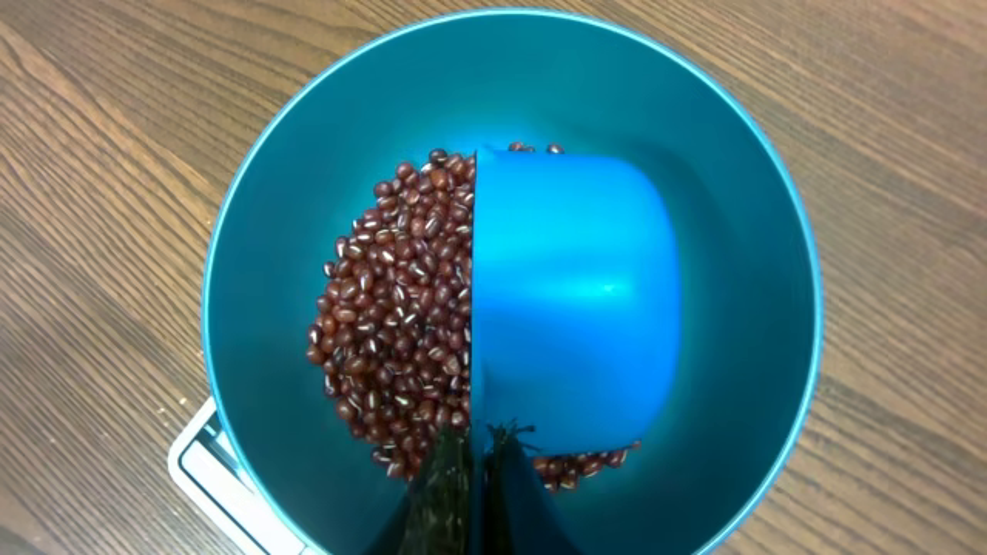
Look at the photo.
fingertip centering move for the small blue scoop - Right 18mm; up 20mm
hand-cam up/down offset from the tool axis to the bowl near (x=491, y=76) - Up 62mm
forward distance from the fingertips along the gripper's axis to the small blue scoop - 20mm
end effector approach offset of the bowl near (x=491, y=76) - 111mm
